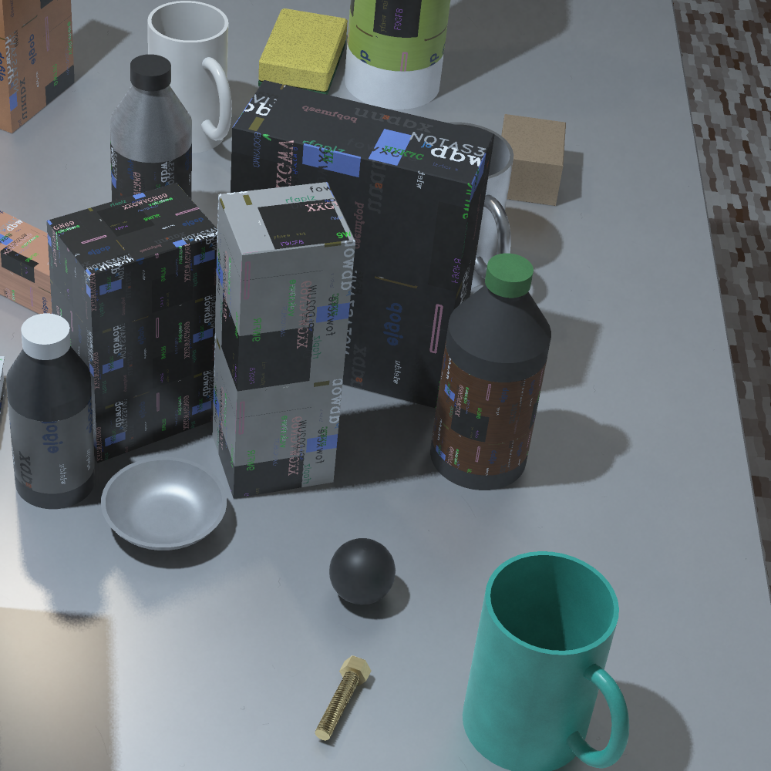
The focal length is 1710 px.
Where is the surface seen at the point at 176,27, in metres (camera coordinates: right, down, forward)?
(-0.178, -0.304, 1.448)

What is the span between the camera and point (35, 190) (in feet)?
4.611

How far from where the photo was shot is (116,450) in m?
1.183

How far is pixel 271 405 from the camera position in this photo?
3.666 feet

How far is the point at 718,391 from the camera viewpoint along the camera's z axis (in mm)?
1292

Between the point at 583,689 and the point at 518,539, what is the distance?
19.9 centimetres

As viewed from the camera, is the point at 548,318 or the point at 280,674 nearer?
the point at 280,674

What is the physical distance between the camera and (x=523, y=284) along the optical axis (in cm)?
109.6

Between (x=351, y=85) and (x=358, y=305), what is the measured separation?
401mm

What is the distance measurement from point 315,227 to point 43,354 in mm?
189

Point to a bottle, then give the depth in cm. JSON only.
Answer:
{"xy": [51, 416], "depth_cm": 108.9}

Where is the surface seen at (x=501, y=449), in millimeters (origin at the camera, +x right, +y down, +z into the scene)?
(79, 44, 1168)

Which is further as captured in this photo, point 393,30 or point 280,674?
point 393,30

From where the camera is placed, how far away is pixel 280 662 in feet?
3.500

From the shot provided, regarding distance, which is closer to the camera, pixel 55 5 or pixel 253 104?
pixel 253 104

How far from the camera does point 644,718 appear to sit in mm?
1059

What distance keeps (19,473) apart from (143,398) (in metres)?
0.097

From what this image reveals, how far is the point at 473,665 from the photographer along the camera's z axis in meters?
1.011
